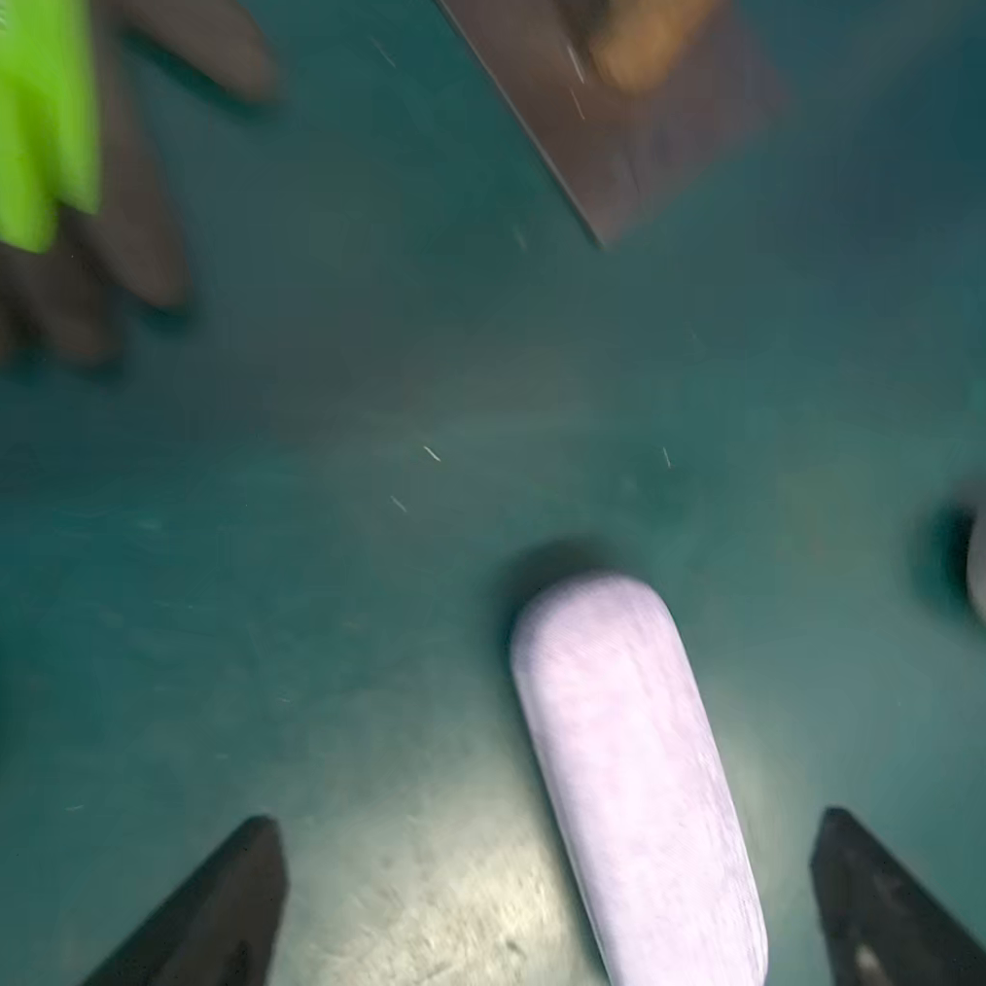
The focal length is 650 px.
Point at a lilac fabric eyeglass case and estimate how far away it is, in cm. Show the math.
Position in the image: (632, 769)
Edge pixels: (556, 817), (721, 765)
Size in the image = sqrt((721 - 556)**2 + (817 - 765)**2) = 173 px
Real size ~ 6.1 cm
Depth = focal length * real size / size in the image = 650 * 6.1 / 173 = 22.9 cm
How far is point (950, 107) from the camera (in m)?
0.36
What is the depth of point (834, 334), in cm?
31.7
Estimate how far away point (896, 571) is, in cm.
31.3
